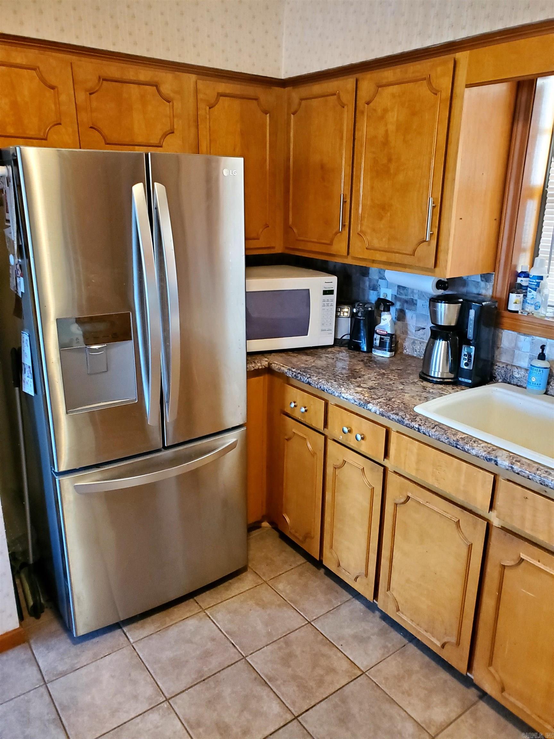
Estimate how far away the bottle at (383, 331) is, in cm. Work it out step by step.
Edges: (386, 299), (382, 356)
Physical size ≈ 26.7 cm
Size in pixels = √((386 − 382)² + (356 − 299)²) = 57 px
Focal length ≈ 550 px
Distance = focal length × physical size / size in pixels = 550 × 26.7 / 57 = 257.6 cm
